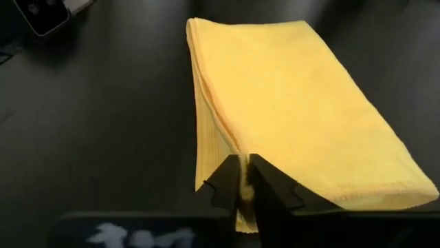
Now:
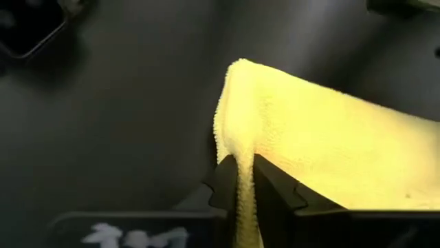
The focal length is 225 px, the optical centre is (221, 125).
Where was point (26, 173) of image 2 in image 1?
[43, 91]
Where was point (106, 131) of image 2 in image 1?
[95, 71]
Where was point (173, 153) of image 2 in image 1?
[139, 80]
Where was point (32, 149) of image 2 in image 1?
[47, 81]
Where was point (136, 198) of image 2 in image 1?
[115, 101]
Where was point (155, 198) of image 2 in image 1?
[128, 100]
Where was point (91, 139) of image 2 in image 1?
[85, 75]
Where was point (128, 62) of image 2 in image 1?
[109, 39]
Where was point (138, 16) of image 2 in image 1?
[115, 17]
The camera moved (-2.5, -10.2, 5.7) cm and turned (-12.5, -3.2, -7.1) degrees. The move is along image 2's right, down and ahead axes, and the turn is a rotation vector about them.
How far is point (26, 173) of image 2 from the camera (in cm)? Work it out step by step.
Same point in image 1: (43, 91)
Lens distortion: small
With the camera's turn undone = (43, 91) rotated by (12.5, 3.2, 7.1) degrees = (60, 19)
Shift in y = 19 - 173 = -154 px
Pixels from centre = 19 - 125 = -106 px
Depth = (focal length * move down - pixels from centre * move ahead) / shift = (225 * (-10.2) - (-106) * 5.7) / (-154) = (-2295 - (-604.2)) / (-154) = -1690.8 / (-154) = 11.0 cm
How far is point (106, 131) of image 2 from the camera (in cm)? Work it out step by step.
Same point in image 1: (95, 71)
Lens distortion: small
With the camera's turn undone = (95, 71) rotated by (12.5, 3.2, 7.1) degrees = (112, 2)
Shift in y = 2 - 131 = -129 px
Pixels from centre = 2 - 125 = -123 px
Depth = (focal length * move down - pixels from centre * move ahead) / shift = (225 * (-10.2) - (-123) * 5.7) / (-129) = (-2295 - (-701.1)) / (-129) = -1593.9 / (-129) = 12.4 cm
